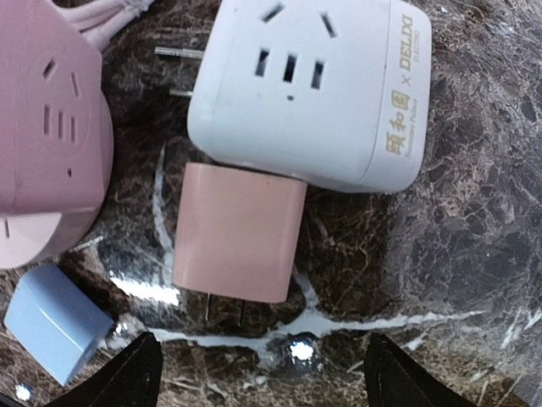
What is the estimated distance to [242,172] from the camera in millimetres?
91

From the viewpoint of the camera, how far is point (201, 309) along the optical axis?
11.9cm

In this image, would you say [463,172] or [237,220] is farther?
[463,172]

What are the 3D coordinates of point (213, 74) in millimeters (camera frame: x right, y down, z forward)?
(-11, -29, 60)

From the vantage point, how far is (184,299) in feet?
0.390

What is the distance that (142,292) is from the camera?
11.8cm

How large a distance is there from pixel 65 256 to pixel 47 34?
0.339ft

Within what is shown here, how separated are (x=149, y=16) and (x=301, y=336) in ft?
0.547

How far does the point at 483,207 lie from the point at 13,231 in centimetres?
21.8

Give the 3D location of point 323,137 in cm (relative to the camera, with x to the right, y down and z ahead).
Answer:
(1.3, -1.4, 6.0)

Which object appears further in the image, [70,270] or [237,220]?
[70,270]

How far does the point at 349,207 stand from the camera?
11.9 centimetres

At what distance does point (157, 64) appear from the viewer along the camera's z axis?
115 mm

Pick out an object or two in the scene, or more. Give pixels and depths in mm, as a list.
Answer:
- white cube socket (309, 88): 59 mm
- small pink plug (240, 232): 91 mm

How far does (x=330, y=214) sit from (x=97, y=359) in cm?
13.7

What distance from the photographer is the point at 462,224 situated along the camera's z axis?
0.394ft

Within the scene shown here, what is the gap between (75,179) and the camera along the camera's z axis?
70mm

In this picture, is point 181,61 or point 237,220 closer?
point 237,220
